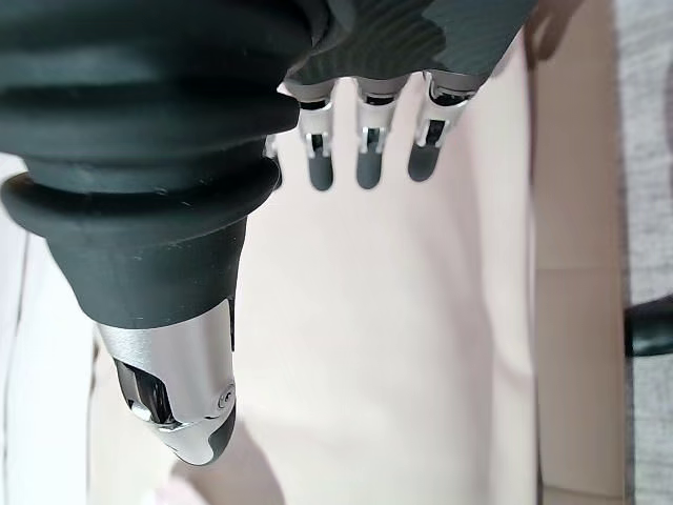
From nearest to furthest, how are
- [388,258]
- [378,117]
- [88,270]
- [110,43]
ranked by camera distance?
1. [110,43]
2. [88,270]
3. [378,117]
4. [388,258]

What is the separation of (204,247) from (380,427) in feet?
0.862

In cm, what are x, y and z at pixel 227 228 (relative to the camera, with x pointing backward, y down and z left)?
(-6.5, -0.8, 1.8)

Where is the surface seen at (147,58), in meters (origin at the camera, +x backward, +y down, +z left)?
(-0.040, -0.025, 0.021)

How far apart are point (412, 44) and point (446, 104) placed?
60mm

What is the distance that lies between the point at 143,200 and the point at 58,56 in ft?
0.064

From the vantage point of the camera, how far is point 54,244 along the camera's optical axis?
5.7 centimetres

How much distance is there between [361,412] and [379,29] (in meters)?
0.271

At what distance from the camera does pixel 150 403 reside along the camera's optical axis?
0.081 meters

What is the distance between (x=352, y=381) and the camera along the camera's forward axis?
0.932 ft

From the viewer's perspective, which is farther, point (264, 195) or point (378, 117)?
point (378, 117)

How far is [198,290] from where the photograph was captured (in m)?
0.069

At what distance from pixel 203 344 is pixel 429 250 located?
25.9 centimetres

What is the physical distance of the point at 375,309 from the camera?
0.290 m

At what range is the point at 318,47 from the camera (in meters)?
0.068

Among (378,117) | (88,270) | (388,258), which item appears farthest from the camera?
(388,258)

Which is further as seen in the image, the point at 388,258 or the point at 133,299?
the point at 388,258

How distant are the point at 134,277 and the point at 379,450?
272 millimetres

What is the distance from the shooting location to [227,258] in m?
0.070

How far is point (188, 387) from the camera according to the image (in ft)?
0.268

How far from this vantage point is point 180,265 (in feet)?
0.207

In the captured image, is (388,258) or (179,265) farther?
(388,258)

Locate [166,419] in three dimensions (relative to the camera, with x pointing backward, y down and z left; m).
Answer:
(-0.084, 0.038, 0.039)
